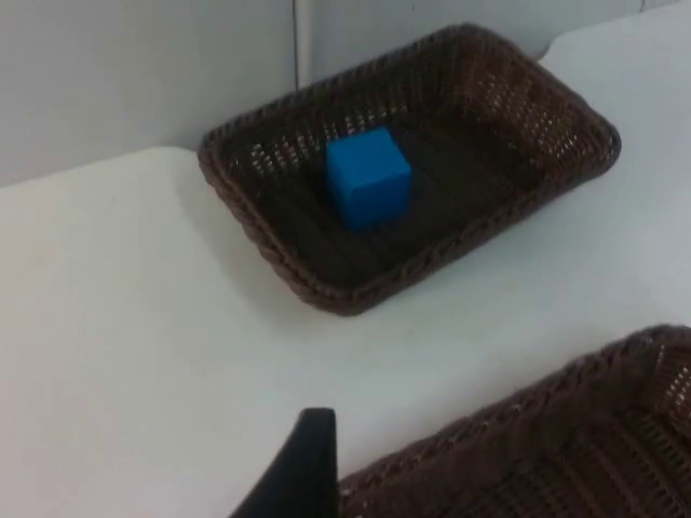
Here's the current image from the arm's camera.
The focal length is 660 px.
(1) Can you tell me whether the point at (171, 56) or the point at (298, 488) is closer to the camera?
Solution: the point at (298, 488)
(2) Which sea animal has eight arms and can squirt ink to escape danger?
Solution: The octopus has eight arms and can squirt ink to escape danger.
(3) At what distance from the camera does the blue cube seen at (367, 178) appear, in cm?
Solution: 48.4 cm
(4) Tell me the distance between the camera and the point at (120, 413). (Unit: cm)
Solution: 44.8 cm
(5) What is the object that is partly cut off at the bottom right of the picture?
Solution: It is a dark brown woven basket.
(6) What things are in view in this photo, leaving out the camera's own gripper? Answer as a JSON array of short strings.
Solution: ["blue cube", "brown woven basket", "brown woven basket", "white surface"]
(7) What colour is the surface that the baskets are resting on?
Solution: White or off-white
